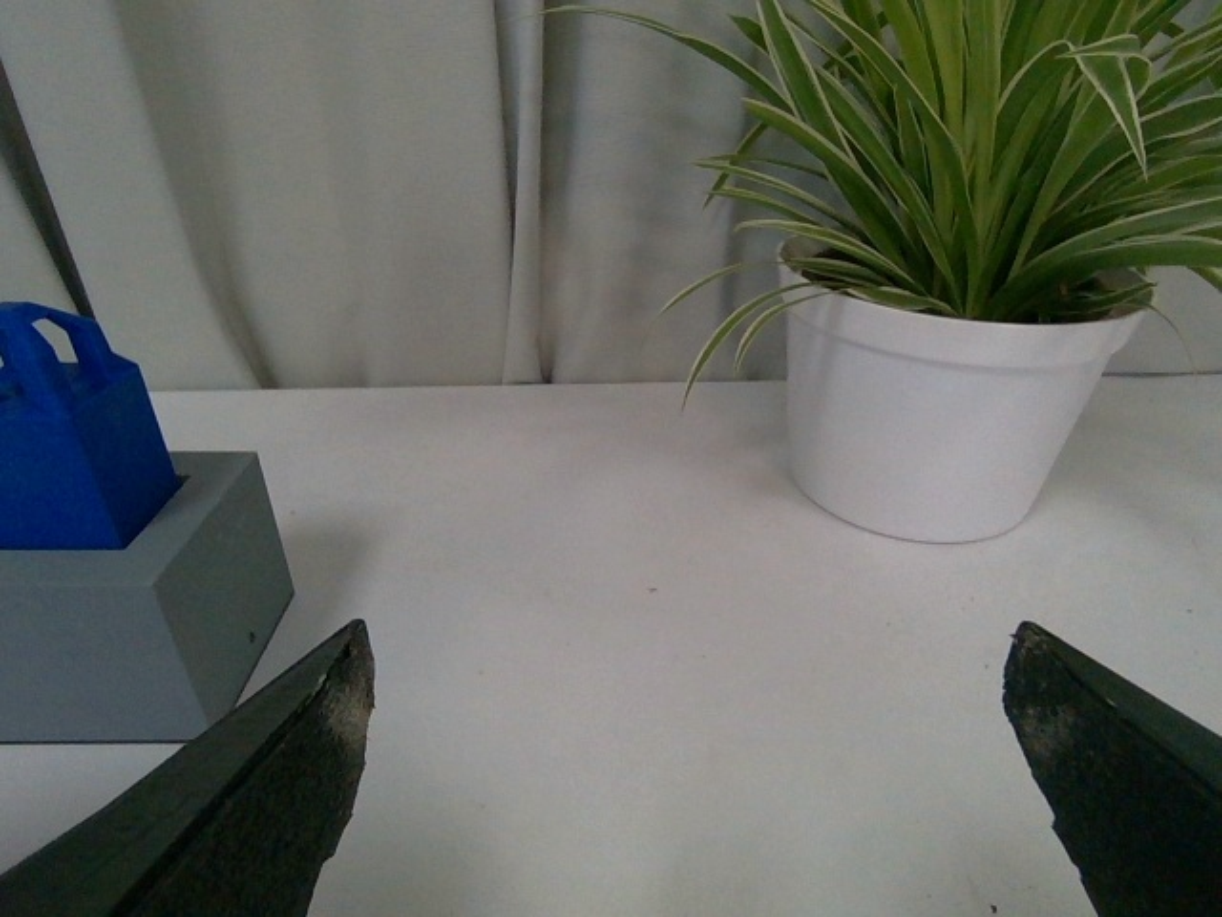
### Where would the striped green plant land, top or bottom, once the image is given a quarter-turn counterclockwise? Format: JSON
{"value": "top"}

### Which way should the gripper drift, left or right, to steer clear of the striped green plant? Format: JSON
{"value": "left"}

